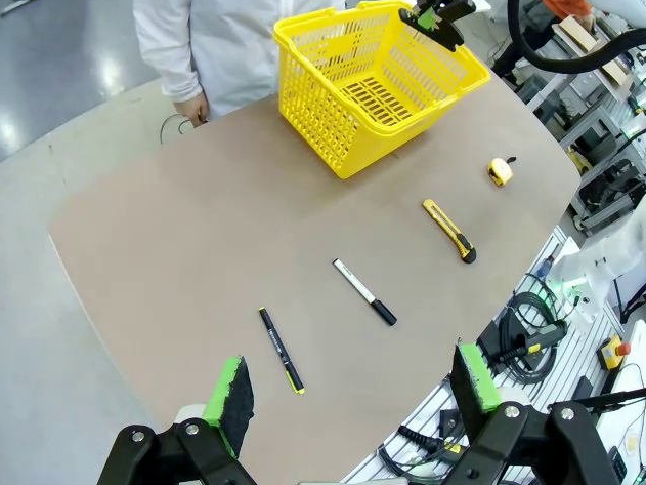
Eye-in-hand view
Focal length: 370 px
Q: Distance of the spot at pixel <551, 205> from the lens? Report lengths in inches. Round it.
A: Depth: 32 inches.
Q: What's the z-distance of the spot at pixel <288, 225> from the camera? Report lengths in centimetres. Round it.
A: Looks like 59 centimetres.
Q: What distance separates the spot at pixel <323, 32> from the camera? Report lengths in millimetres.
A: I'd estimate 572 millimetres.
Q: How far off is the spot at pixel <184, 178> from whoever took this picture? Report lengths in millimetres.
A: The spot at pixel <184, 178> sits about 569 millimetres away.
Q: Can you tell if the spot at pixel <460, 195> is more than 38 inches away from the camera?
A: no
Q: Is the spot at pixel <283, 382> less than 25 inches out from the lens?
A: yes
